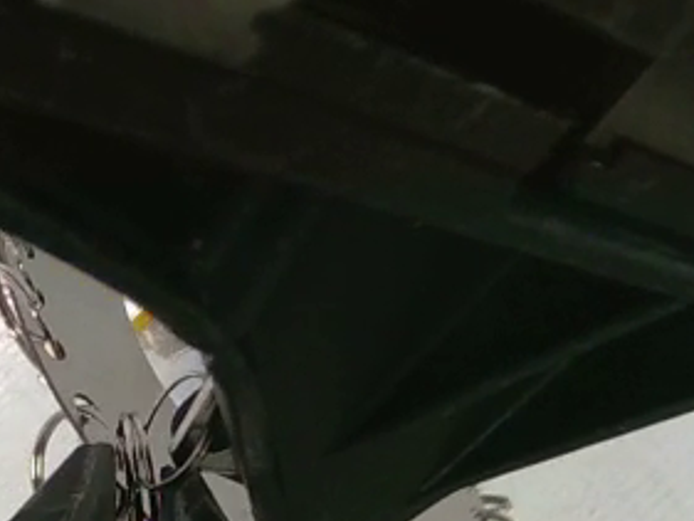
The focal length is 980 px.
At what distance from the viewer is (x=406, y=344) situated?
0.098 m

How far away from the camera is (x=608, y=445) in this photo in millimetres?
290

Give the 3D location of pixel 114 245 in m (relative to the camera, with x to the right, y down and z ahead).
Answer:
(-0.016, -0.001, 0.065)

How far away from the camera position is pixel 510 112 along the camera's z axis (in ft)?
0.206

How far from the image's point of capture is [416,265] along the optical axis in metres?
0.087

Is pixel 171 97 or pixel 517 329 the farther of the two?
pixel 517 329

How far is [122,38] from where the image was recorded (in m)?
0.049

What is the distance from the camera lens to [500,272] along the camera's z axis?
94 millimetres

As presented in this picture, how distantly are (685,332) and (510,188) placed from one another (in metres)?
0.046

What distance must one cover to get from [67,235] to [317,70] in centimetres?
1.9

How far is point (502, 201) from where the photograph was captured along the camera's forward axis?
0.223ft

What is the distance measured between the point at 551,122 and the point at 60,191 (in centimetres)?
3.1

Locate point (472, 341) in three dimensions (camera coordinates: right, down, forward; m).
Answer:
(0.012, 0.008, 0.102)

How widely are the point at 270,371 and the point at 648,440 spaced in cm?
22.5

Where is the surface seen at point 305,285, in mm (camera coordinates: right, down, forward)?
(-4, 2, 81)

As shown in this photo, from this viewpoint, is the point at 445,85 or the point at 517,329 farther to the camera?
the point at 517,329

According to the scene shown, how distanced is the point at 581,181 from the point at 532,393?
5.2cm

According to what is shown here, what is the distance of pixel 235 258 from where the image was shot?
7.3 cm

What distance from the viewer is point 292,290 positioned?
8.1 cm

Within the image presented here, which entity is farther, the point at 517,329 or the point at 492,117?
the point at 517,329
